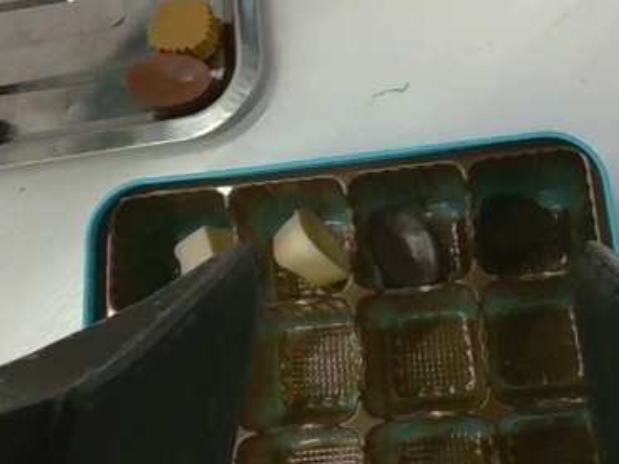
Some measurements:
distance between pixel column 221, row 138 and pixel column 350, row 425 (centimeters)	14
Euclidean pixel column 113, row 365–pixel column 347, row 435 (centimeters)	20
more distant of pixel column 206, row 67 / pixel column 113, row 365	pixel column 206, row 67
